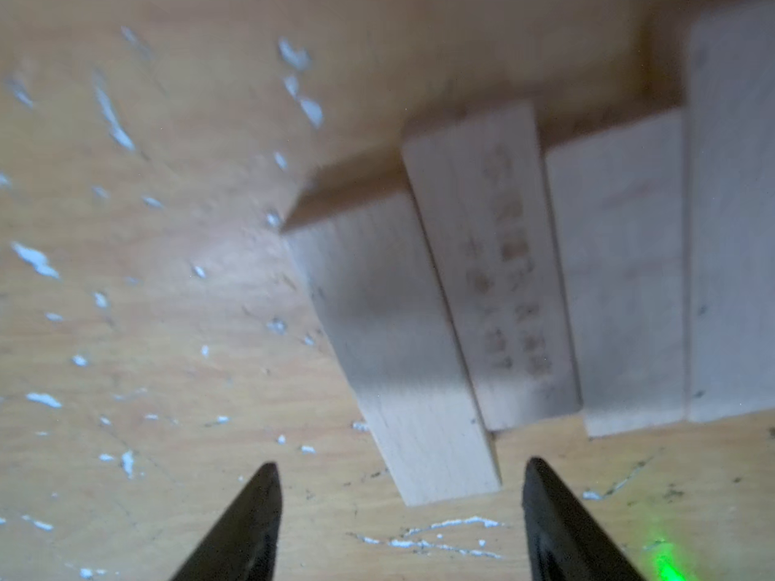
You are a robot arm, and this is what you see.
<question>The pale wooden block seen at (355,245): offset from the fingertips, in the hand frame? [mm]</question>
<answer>Go 7mm left, 51mm up and 12mm forward.</answer>
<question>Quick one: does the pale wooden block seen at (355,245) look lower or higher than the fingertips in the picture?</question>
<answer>In the picture, the pale wooden block seen at (355,245) appears higher than the fingertips.</answer>
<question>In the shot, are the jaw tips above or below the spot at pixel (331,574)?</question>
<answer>In the shot, the jaw tips are above the spot at pixel (331,574).</answer>
